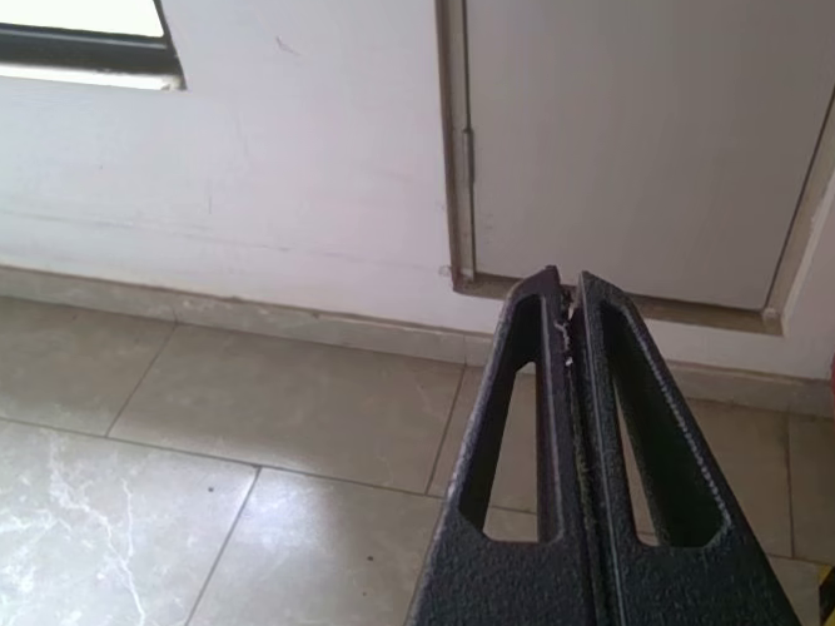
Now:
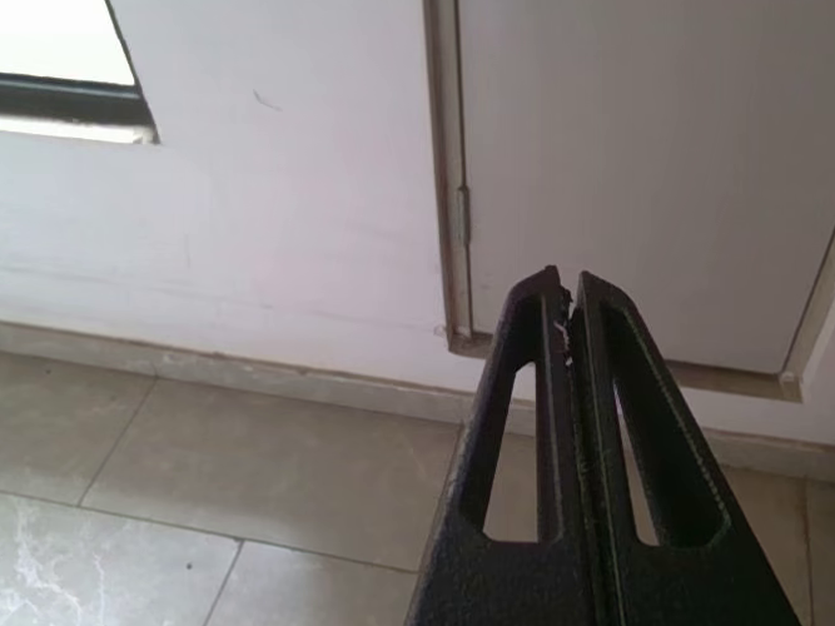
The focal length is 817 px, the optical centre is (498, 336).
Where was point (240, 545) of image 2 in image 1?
[258, 471]
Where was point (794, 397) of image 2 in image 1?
[775, 331]
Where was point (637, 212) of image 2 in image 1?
[628, 151]
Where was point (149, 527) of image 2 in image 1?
[173, 455]
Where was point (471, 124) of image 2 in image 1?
[475, 68]
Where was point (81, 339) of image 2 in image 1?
[106, 286]
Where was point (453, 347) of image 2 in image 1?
[457, 287]
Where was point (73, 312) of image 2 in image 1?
[99, 259]
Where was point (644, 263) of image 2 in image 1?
[635, 202]
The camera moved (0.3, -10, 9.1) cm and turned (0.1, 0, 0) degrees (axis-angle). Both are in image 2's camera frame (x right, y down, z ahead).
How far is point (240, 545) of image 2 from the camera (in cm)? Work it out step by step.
In image 1: (258, 471)
Lens distortion: small
Without the rotation = (258, 471) rotated by (-0.1, 0, 0) degrees = (258, 472)
Disparity in y = 472 − 545 = -73 px
Pixels from centre = 472 − 336 = 136 px
Depth = (focal length × move down − pixels from centre × move ahead) ÷ disparity = (817 × (-10) − 136 × 9.1) ÷ (-73) = (-8170 − 1237.6) ÷ (-73) = -9407.6 ÷ (-73) = 128.9 cm
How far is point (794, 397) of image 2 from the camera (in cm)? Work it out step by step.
In image 1: (775, 331)
Lens distortion: small
Without the rotation = (775, 331) rotated by (-0.1, 0, 0) degrees = (775, 332)
Disparity in y = 332 − 397 = -65 px
Pixels from centre = 332 − 336 = -4 px
Depth = (focal length × move down − pixels from centre × move ahead) ÷ disparity = (817 × (-10) − (-4) × 9.1) ÷ (-65) = (-8170 − (-36.4)) ÷ (-65) = -8133.6 ÷ (-65) = 125.1 cm
